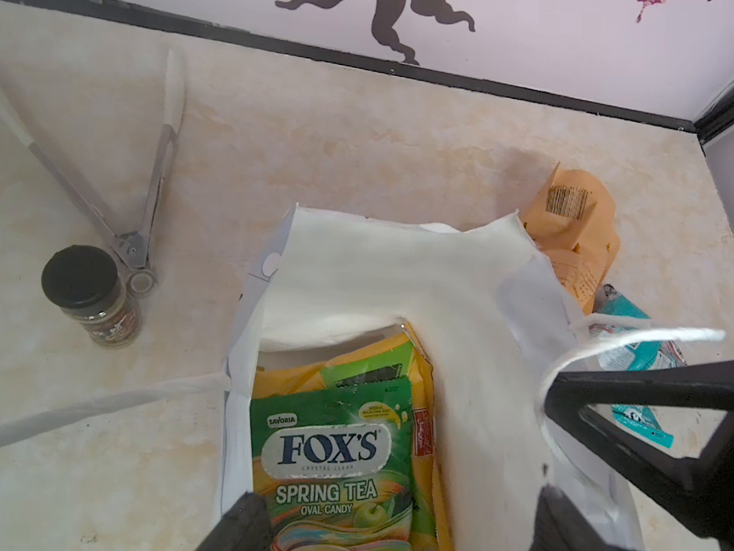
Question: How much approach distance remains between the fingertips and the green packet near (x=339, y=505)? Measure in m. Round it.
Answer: ~0.15 m

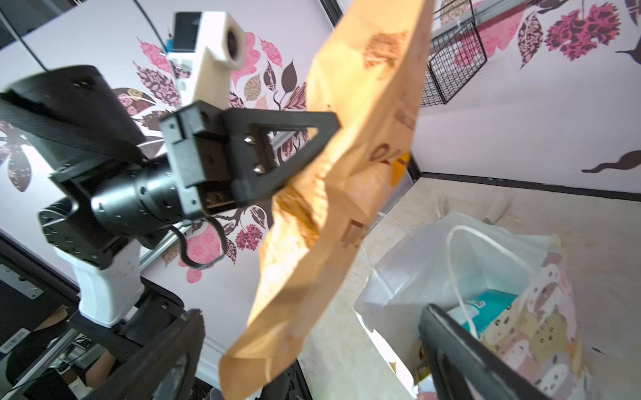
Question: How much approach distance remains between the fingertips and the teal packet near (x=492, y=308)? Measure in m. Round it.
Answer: ~0.15 m

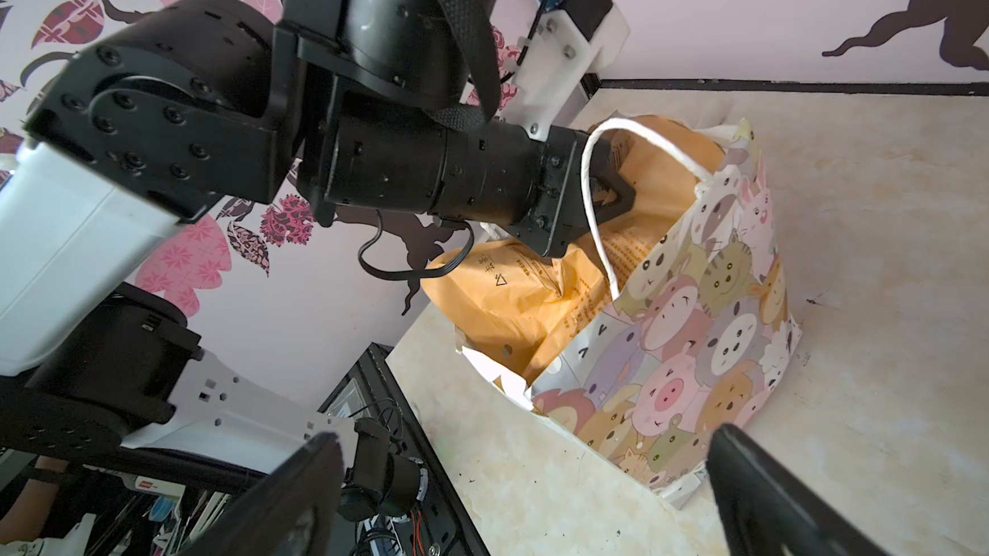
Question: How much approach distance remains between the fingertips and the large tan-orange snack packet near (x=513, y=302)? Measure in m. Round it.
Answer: ~0.15 m

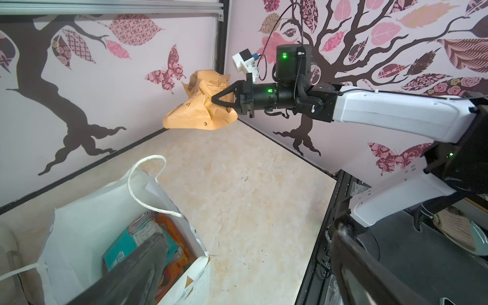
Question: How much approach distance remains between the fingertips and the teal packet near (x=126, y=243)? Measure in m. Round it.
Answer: ~0.16 m

